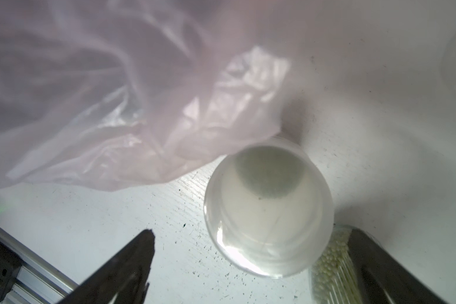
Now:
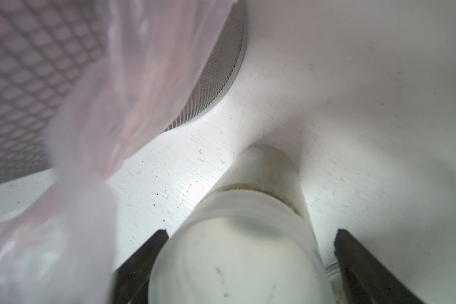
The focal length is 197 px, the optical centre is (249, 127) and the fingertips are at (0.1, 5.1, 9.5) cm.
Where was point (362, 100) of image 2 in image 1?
[353, 87]
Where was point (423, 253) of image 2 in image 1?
[400, 216]
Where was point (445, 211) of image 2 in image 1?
[417, 181]
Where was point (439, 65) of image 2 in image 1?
[415, 59]
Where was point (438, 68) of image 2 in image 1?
[414, 62]
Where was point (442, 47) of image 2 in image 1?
[418, 45]
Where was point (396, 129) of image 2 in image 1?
[379, 112]
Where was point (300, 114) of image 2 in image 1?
[302, 98]
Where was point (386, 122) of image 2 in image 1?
[372, 106]
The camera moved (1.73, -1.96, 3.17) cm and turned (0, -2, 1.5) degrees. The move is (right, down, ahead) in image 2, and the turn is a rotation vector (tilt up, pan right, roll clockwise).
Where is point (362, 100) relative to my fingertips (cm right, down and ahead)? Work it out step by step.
Match in image 1: (353, 87)
Lens distortion: small, but non-square pixels can throw off triangulation
Depth by eye ≈ 17.6 cm
Right of the camera = (x - centre x) × depth / focal length = (362 - 249) × 17.6 / 197 = 10.1 cm
Down from the camera = (y - centre y) × depth / focal length = (100 - 127) × 17.6 / 197 = -2.4 cm
Offset = (right, down, depth) - fingertips = (10.1, -2.4, 17.6) - (0.1, 5.1, 9.5) = (10.0, -7.5, 8.1) cm
Between the fingers? no
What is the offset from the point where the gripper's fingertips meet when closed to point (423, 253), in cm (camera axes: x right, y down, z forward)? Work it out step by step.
Match in image 1: (400, 216)
Lens distortion: small
With the camera's turn undone = (400, 216) rotated by (0, 2, -1.5) degrees = (414, 214)
Parallax in y = 214 - 253 = -39 px
Pixels from centre = 214 - 127 = 87 px
Depth = (focal length × move down - pixels from centre × move ahead) / parallax = (197 × (-1.96) - 87 × 3.17) / (-39) = (-386.12 - 275.79) / (-39) = -661.91 / (-39) = 17.0 cm
Right of the camera ≈ 15.0 cm
Down from the camera ≈ 10.2 cm
Offset = (right, down, depth) - fingertips = (15.0, 10.2, 17.0) - (0.1, 5.1, 9.5) = (14.9, 5.1, 7.5) cm
Between the fingers? no
